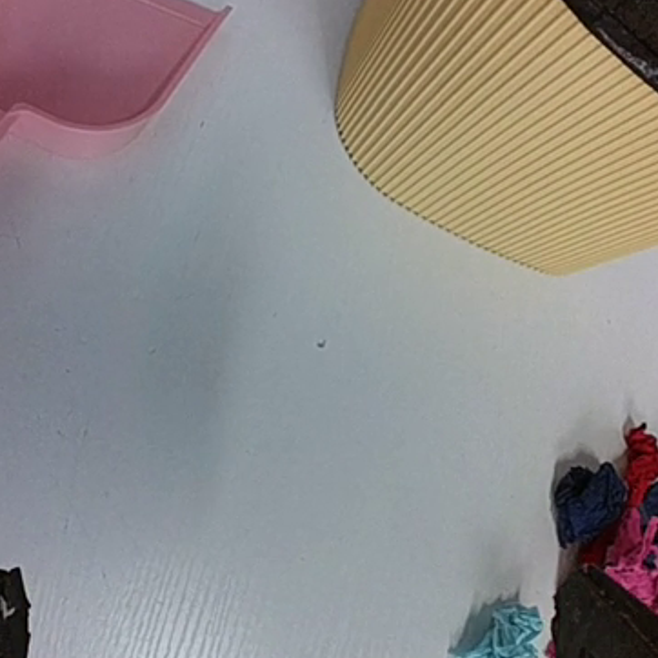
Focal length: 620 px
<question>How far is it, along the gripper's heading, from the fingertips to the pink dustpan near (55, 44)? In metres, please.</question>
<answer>0.250 m</answer>
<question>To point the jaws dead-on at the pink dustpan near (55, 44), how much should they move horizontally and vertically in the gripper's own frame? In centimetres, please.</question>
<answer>12.2 cm to the left / 8.3 cm up</answer>
